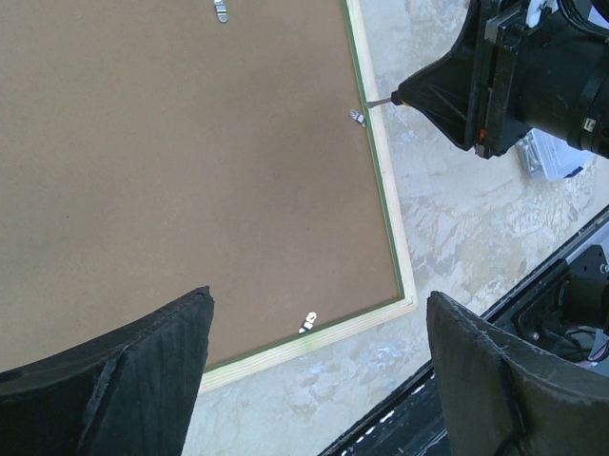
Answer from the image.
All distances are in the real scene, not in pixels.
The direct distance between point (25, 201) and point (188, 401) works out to 0.24 meters.
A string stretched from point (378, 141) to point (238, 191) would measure 0.15 meters.
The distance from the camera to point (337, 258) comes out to 0.38 meters.
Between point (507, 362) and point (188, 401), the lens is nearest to point (507, 362).
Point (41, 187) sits 0.30 meters from the camera.
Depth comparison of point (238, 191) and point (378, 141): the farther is point (378, 141).
